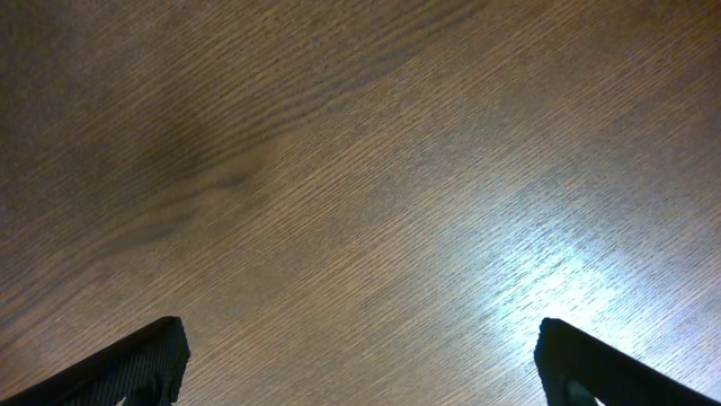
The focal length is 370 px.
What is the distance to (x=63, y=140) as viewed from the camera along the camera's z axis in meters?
0.197

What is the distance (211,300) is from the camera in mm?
210

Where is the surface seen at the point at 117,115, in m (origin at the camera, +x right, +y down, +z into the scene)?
(-0.131, -0.047, 0.198)

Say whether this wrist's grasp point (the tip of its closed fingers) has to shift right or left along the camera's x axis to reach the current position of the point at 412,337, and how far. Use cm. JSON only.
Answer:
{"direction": "right", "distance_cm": 3.4}

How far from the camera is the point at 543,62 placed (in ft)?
0.699

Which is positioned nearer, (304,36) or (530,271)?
(304,36)

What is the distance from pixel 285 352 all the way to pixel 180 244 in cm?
8.7

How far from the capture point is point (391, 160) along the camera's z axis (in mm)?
211

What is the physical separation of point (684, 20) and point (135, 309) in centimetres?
36.4

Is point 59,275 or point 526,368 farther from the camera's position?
point 526,368

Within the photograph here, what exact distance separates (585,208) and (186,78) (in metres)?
0.245

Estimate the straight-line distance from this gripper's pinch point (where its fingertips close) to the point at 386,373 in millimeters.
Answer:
146

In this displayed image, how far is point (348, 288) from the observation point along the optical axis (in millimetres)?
215

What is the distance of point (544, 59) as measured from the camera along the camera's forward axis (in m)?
0.213

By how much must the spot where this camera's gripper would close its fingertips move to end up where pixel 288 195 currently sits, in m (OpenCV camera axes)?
(-0.039, -0.038, 0.114)

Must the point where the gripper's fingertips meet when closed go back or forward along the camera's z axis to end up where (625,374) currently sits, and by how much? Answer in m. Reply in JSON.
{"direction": "back", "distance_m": 0.031}

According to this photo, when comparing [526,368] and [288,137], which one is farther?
[526,368]

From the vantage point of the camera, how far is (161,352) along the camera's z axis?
0.084m

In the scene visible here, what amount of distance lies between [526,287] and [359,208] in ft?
0.374

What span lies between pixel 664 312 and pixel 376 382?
0.619 ft

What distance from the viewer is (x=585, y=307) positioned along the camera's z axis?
0.746 ft

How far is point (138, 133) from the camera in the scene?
200mm

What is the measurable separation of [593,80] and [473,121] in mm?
77

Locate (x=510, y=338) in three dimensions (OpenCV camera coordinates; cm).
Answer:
(9.5, 8.5, 22.6)

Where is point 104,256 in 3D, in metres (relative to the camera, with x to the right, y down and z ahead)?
(-0.142, 0.031, 0.204)
